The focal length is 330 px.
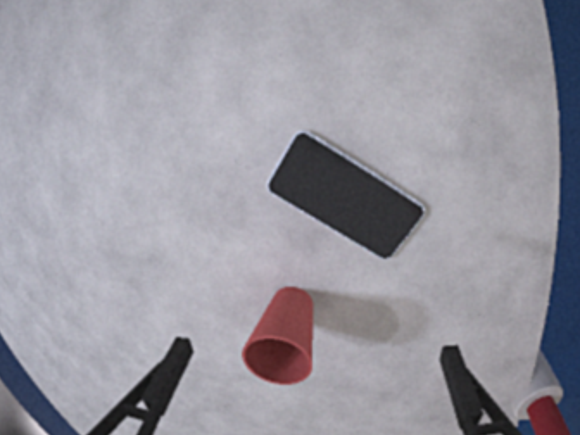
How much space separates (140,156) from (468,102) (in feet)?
1.121

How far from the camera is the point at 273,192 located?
1.053 feet

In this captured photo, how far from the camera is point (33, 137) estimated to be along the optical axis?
0.366m

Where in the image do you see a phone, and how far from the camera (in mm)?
(344, 195), 309 mm

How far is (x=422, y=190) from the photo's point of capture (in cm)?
30.0

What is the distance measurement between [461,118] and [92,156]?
0.411 meters

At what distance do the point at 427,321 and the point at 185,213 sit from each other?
1.001 feet

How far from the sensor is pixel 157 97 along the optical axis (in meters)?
0.315

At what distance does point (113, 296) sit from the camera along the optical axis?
0.436m

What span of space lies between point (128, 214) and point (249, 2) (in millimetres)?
273

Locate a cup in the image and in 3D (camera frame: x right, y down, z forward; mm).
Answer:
(289, 327), at (-2, 100, 294)

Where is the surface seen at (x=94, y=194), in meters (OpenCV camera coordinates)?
(-0.252, -0.029, 0.376)

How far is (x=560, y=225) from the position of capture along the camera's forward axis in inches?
37.53

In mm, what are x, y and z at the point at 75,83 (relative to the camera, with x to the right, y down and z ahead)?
(-267, -159, 326)

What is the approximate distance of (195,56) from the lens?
0.959ft

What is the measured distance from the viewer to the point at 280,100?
295 mm
